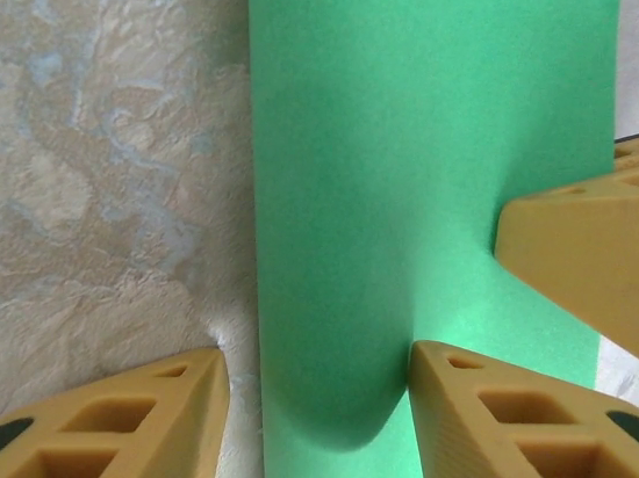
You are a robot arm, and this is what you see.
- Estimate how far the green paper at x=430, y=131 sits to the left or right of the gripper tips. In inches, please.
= right 0.9
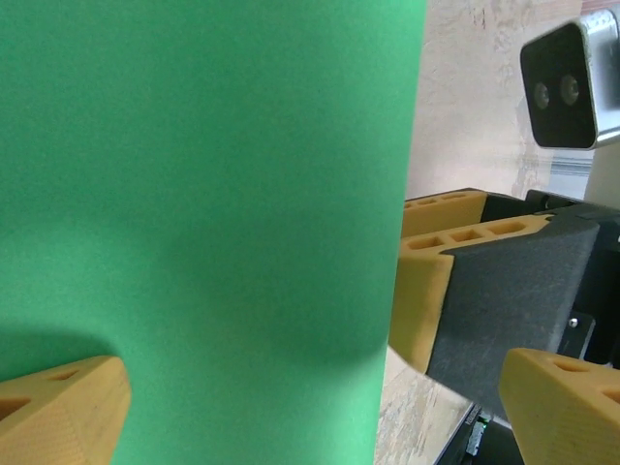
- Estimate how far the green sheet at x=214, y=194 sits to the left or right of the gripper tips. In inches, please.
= left 1.0
